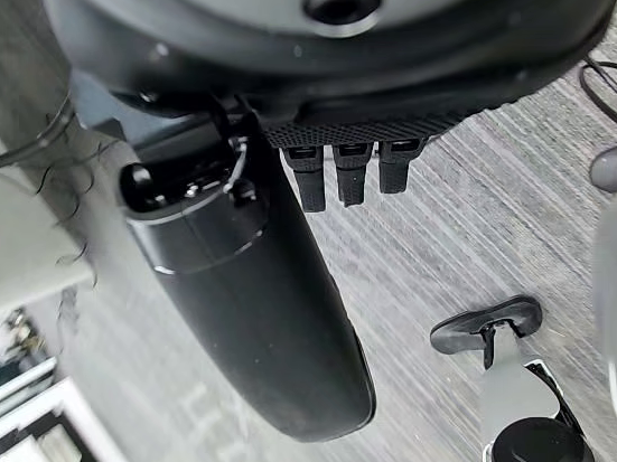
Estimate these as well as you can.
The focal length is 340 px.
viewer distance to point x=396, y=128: 3 inches
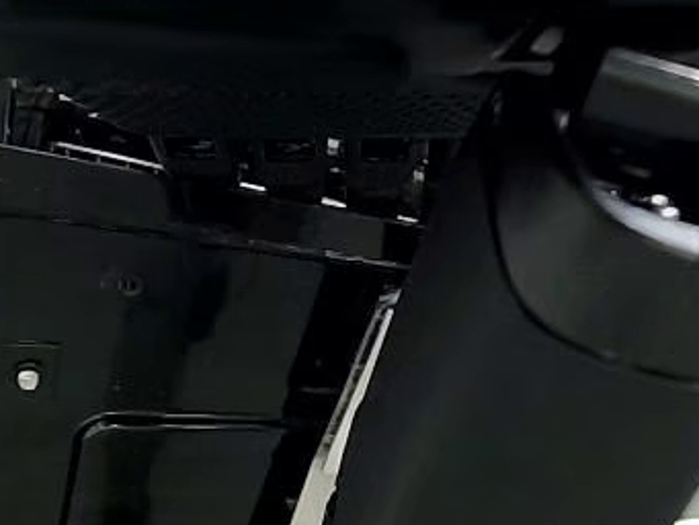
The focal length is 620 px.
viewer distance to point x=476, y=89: 3 inches
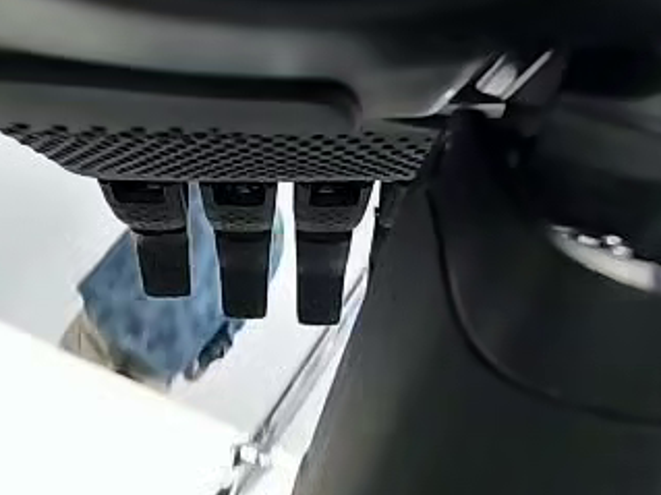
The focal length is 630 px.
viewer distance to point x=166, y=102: 3 inches
